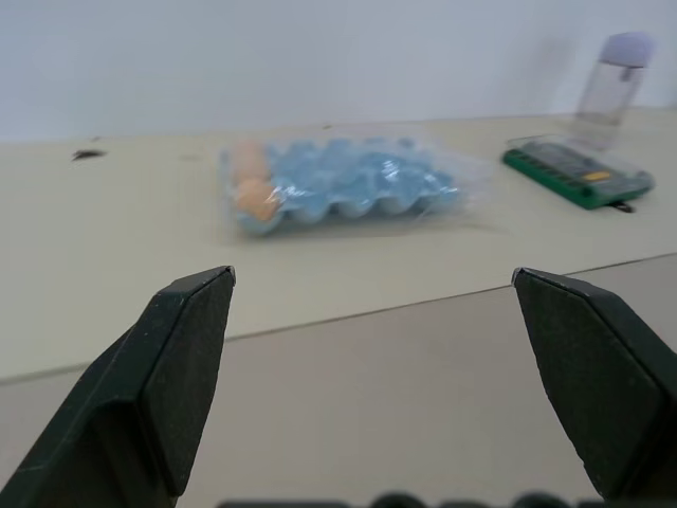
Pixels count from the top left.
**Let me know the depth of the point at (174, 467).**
6.6 centimeters.

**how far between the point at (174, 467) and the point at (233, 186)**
33.3 centimeters.

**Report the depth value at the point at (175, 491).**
6.7 centimeters.

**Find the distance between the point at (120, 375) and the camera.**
6.0 centimeters.

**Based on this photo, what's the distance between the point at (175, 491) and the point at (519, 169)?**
57.7 centimeters.

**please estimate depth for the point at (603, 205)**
49.9 centimeters.

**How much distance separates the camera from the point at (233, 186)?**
37.7 centimeters.

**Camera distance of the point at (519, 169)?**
55.4 centimeters.

